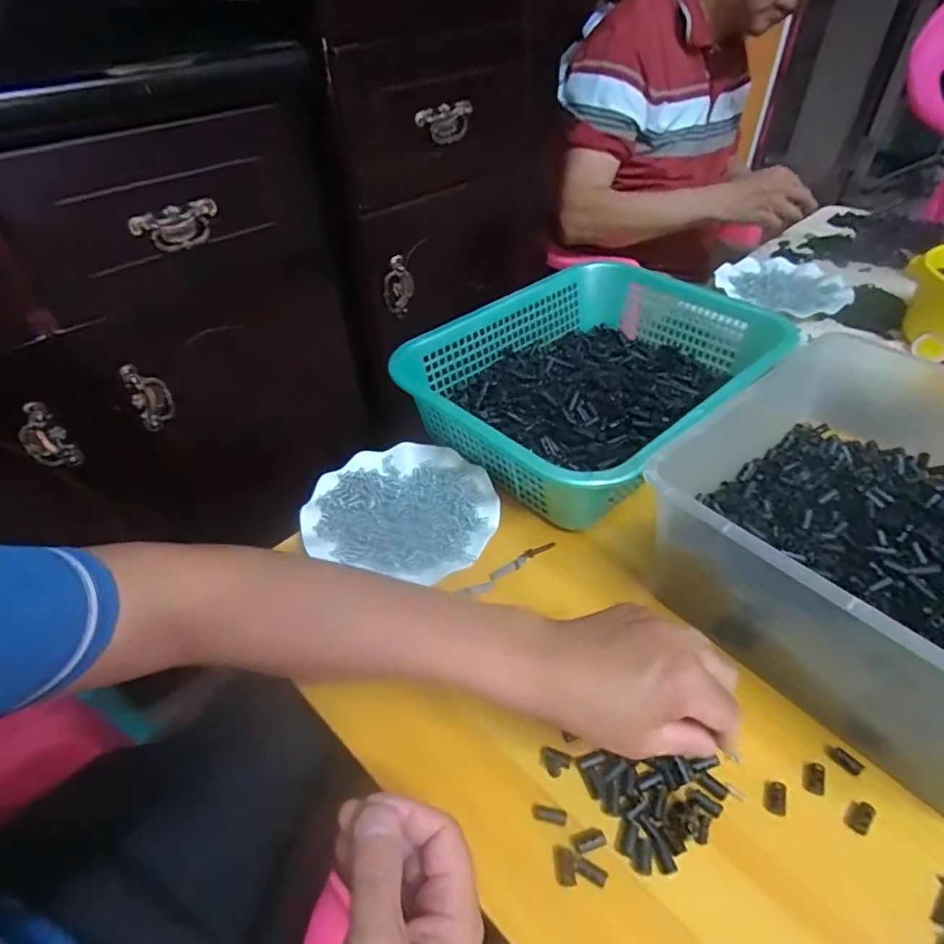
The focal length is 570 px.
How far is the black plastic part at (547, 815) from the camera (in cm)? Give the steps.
Endpoints: (531, 809), (567, 819)
Real size ≈ 2.4 cm
Apparent size = sqrt((567 - 531)^2 + (819 - 809)^2) = 37 px
Depth = focal length * real size / apparent size = 570 * 2.4 / 37 = 37.0 cm
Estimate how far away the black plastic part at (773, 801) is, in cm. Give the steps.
Endpoints: (775, 781), (775, 815)
Real size ≈ 2.3 cm
Apparent size = 815 - 781 = 34 px
Depth = focal length * real size / apparent size = 570 * 2.3 / 34 = 38.6 cm
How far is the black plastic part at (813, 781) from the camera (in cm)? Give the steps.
Endpoints: (813, 762), (813, 794)
Real size ≈ 2.2 cm
Apparent size = 794 - 762 = 32 px
Depth = focal length * real size / apparent size = 570 * 2.2 / 32 = 39.2 cm
